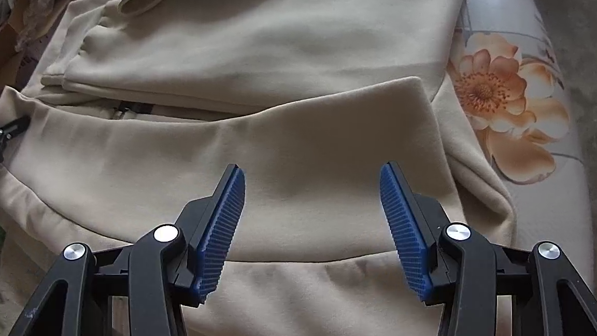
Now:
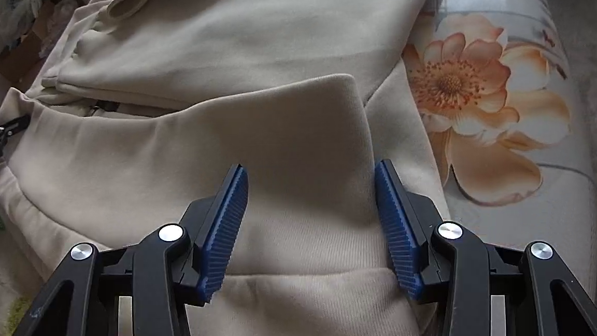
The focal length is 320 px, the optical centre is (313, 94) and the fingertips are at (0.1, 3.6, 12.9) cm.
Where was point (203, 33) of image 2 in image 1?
[257, 37]
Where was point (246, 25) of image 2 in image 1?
[305, 32]
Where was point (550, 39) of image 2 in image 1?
[550, 56]
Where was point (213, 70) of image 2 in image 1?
[280, 76]
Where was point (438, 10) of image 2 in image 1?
[464, 27]
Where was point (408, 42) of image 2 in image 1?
[449, 56]
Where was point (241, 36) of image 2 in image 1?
[302, 43]
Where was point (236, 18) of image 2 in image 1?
[291, 25]
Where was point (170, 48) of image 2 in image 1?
[216, 50]
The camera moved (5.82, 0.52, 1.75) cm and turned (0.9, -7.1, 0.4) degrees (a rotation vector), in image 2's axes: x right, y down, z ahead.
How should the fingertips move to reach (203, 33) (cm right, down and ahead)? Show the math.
Match in image 1: (257, 37)
Lens distortion: small
With the camera's turn undone = (257, 37) rotated by (-0.9, 7.1, -0.4) degrees = (297, 43)
Parallax in x = 297 - 203 = 94 px
Pixels from centre = 297 - 313 = -16 px
Depth = (focal length × move right - pixels from centre × move ahead) / parallax = (320 × 5.82 - (-16) × 1.75) / 94 = (1862.4 - (-28)) / 94 = 1890.4 / 94 = 20.1 cm
Right of the camera ≈ -7.3 cm
Down from the camera ≈ -4.0 cm
From the fingertips = (right, down, depth) - fingertips = (-7.3, -4.0, 20.1) - (0.1, 3.6, 12.9) = (-7.4, -7.6, 7.2) cm
Is that point where the fingertips would close? no
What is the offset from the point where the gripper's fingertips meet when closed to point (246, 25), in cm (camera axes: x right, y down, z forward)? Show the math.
Match in image 1: (305, 32)
Lens distortion: small
With the camera's turn undone = (305, 32) rotated by (-0.9, 7.1, -0.4) degrees = (344, 37)
Parallax in x = 344 - 246 = 98 px
Pixels from centre = 344 - 313 = 31 px
Depth = (focal length × move right - pixels from centre × move ahead) / parallax = (320 × 5.82 - 31 × 1.75) / 98 = (1862.4 - 54.25) / 98 = 1808.15 / 98 = 18.5 cm
Right of the camera ≈ -4.0 cm
Down from the camera ≈ -4.1 cm
From the fingertips = (right, down, depth) - fingertips = (-4.0, -4.1, 18.5) - (0.1, 3.6, 12.9) = (-4.1, -7.7, 5.6) cm
Is that point where the fingertips would close? no
